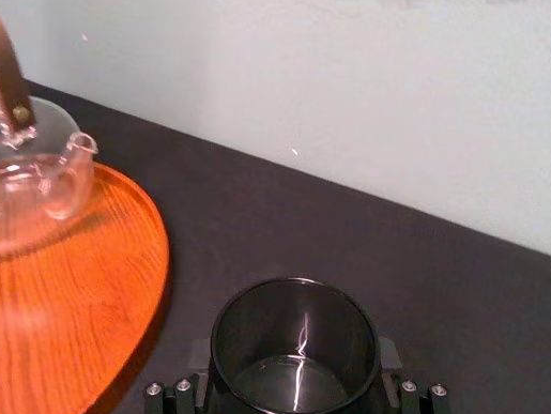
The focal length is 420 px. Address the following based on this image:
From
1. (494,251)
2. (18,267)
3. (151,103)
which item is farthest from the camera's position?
(151,103)

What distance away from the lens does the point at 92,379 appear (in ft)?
0.73

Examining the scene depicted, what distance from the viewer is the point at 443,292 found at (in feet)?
0.94

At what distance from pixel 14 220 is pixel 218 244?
0.454 ft

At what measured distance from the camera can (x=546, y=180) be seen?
1.019ft

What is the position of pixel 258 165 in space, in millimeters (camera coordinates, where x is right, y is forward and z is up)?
(-17, 427, 42)

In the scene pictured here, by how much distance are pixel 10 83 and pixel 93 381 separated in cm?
18.1

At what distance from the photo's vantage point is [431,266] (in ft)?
1.01

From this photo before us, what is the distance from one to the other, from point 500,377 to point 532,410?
0.072 ft

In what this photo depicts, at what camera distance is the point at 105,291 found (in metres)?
0.28

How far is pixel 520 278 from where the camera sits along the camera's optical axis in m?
0.30

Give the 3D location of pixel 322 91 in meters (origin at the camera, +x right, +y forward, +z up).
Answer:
(0.041, 0.372, 0.101)

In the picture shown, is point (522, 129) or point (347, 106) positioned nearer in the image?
point (522, 129)

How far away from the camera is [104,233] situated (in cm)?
32.4

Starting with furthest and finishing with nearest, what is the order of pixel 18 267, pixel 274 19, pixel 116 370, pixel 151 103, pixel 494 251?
pixel 151 103 → pixel 274 19 → pixel 494 251 → pixel 18 267 → pixel 116 370

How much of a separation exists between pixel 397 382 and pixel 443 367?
0.10 m

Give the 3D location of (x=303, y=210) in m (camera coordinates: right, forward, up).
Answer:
(0.024, 0.363, -0.003)

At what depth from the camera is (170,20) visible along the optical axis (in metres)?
0.42

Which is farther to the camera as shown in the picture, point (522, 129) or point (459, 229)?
point (459, 229)

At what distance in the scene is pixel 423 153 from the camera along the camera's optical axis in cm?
35.0

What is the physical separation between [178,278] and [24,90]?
15.4cm

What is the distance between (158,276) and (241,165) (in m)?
0.17

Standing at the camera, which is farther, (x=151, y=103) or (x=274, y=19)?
(x=151, y=103)
